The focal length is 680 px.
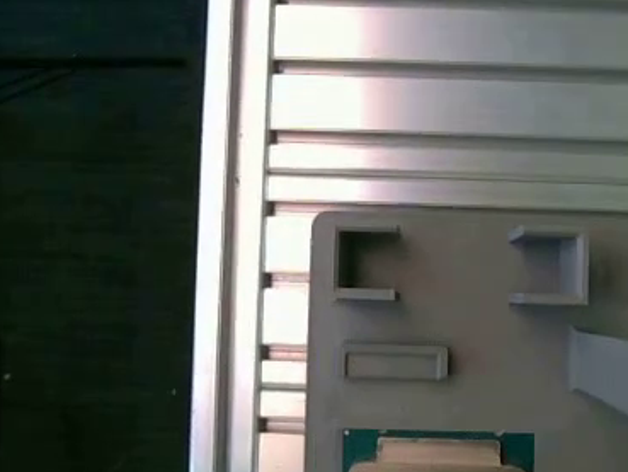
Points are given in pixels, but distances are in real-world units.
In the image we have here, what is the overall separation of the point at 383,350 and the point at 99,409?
103.3cm

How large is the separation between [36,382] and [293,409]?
1047 mm

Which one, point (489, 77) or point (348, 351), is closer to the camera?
point (348, 351)

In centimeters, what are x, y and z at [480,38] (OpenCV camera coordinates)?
(9.3, -11.0, 37.3)

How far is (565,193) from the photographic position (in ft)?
1.181

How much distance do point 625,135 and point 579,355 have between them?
124 millimetres

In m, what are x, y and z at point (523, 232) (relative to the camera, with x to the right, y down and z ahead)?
(0.102, -0.002, 0.322)

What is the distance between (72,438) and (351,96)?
1.086 meters

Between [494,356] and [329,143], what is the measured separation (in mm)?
149

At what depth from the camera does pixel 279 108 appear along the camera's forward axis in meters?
0.387

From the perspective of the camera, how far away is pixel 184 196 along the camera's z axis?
4.147 ft

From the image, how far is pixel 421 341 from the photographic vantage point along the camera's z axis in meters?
0.358

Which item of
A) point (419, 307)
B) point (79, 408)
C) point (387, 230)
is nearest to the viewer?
point (387, 230)

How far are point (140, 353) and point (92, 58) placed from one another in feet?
1.765

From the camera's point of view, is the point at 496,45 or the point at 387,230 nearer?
the point at 387,230

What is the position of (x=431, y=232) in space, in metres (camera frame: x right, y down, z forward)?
(0.064, -0.002, 0.363)

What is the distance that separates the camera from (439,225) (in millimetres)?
363

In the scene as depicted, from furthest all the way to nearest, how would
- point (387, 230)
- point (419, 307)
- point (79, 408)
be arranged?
point (79, 408)
point (419, 307)
point (387, 230)

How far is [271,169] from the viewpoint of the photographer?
387mm

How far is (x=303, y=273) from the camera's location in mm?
379

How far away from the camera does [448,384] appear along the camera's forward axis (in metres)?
0.354

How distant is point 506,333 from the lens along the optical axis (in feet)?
1.156
